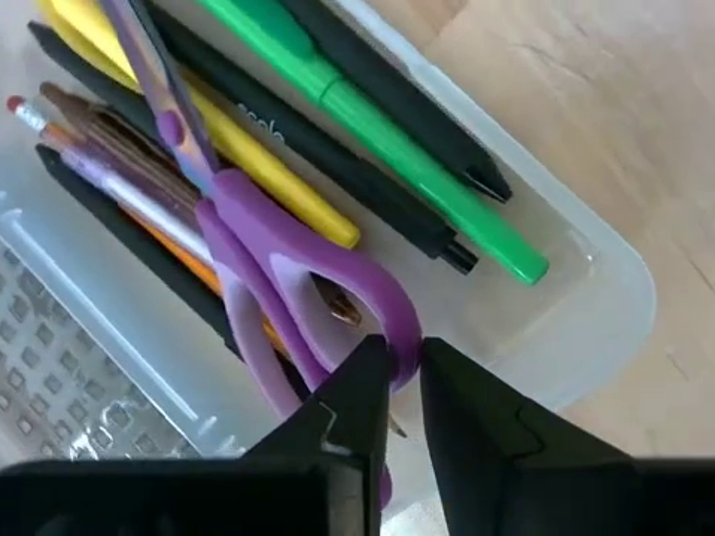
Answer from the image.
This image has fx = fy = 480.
Should the end effector go left or right so it's aligned with the purple scissors located at (289, 291)?
Options: left | right
left
From the tips of the fingers, how far forward along the approach axis is the purple scissors located at (289, 291)?
Options: 3.2 cm | 10.4 cm | 5.7 cm | 1.7 cm
1.7 cm
